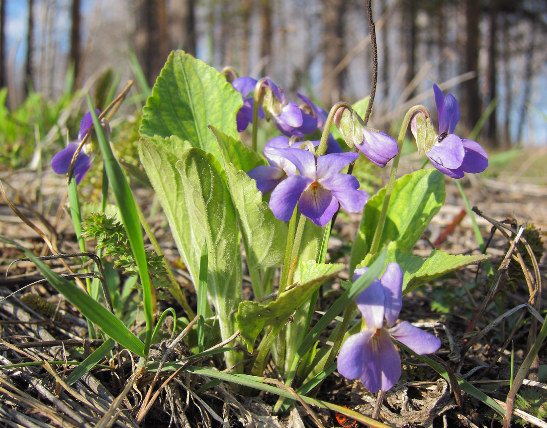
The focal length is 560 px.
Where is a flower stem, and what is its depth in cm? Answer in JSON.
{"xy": [393, 177], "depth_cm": 9.1}
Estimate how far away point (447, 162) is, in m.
0.087
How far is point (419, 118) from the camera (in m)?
0.093
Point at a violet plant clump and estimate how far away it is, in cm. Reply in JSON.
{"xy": [282, 221], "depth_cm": 9.9}
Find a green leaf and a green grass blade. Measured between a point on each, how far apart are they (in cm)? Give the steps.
Green leaf: at (212, 231), depth ≈ 9.7 cm
Green grass blade: at (129, 223), depth ≈ 7.9 cm
Difference across the image ≈ 1.0 cm
Depth difference = 9.7 - 7.9 = 1.8 cm
Distance = sqrt(difference across the image^2 + depth difference^2) = sqrt(1.0^2 + 1.8^2) = 2.1 cm
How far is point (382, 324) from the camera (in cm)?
8.1
